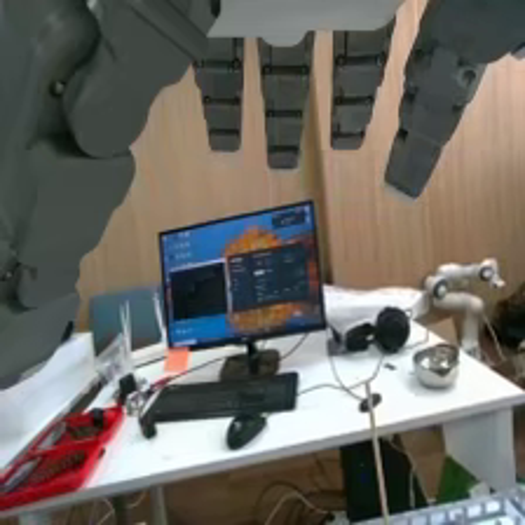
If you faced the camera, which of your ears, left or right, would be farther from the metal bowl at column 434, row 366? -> right
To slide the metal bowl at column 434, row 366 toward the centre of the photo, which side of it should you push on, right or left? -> right
